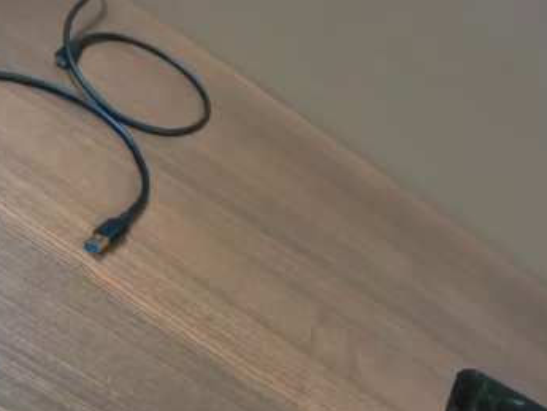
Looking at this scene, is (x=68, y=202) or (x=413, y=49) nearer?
(x=68, y=202)

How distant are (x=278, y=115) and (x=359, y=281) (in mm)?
229

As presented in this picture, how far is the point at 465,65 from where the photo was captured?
575mm

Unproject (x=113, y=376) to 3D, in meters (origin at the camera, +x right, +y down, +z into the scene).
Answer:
(-0.087, 0.094, 0.271)

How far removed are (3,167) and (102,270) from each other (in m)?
0.098

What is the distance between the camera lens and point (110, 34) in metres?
0.511

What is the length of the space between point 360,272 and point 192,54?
0.311 meters

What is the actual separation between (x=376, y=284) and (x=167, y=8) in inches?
15.59

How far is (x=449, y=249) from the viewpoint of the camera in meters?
0.605

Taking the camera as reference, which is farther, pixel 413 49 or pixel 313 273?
pixel 413 49

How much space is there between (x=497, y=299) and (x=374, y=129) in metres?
0.231

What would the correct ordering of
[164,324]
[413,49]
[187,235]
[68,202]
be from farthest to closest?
[413,49], [187,235], [68,202], [164,324]

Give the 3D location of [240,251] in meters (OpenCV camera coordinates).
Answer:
(-0.027, 0.036, 0.401)

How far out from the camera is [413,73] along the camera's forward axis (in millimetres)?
589

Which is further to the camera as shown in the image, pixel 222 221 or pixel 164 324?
pixel 222 221

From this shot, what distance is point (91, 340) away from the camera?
10.91 inches

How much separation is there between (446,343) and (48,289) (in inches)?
13.67

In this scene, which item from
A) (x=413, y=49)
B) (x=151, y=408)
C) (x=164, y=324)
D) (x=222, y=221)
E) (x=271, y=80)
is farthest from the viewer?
(x=271, y=80)

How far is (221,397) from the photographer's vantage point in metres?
0.301

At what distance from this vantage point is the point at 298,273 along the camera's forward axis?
424 mm

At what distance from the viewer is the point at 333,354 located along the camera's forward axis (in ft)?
1.255

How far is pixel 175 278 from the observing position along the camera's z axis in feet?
1.126

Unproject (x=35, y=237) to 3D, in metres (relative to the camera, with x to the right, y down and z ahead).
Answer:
(-0.146, 0.020, 0.301)
